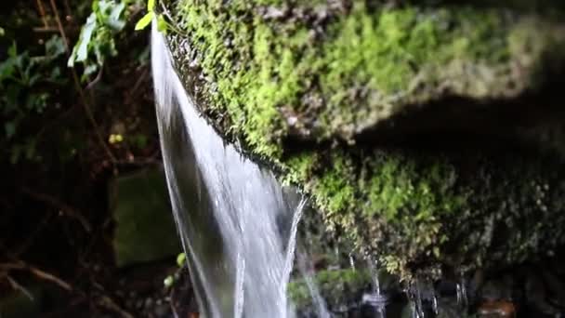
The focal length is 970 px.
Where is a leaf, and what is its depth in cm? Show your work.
Pixel: (83, 42)
Edge pixels: (72, 66), (94, 13)
Span in the image = sqrt((94 - 72)^2 + (66 - 13)^2) = 57 px
True span: about 6.4 cm
Depth = focal length * true span / span in the image = 970 * 6.4 / 57 = 108.9 cm
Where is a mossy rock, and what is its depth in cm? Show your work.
Pixel: (331, 288)
Edge pixels: (289, 296), (371, 281)
Span in the image = sqrt((371 - 289)^2 + (296 - 281)^2) = 83 px
True span: about 10.3 cm
Depth = focal length * true span / span in the image = 970 * 10.3 / 83 = 120.4 cm
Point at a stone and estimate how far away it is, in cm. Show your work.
Pixel: (142, 218)
Edge pixels: (139, 171), (146, 261)
Span in the image = sqrt((146 - 139)^2 + (261 - 171)^2) = 90 px
True span: about 12.3 cm
Depth = focal length * true span / span in the image = 970 * 12.3 / 90 = 132.6 cm
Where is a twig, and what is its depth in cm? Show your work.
Pixel: (59, 206)
Edge pixels: (23, 187), (91, 226)
Span in the image = sqrt((91 - 23)^2 + (226 - 187)^2) = 78 px
True span: about 10.7 cm
Depth = focal length * true span / span in the image = 970 * 10.7 / 78 = 133.1 cm
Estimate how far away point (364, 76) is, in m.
0.755
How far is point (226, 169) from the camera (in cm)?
100.9
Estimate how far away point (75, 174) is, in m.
1.330
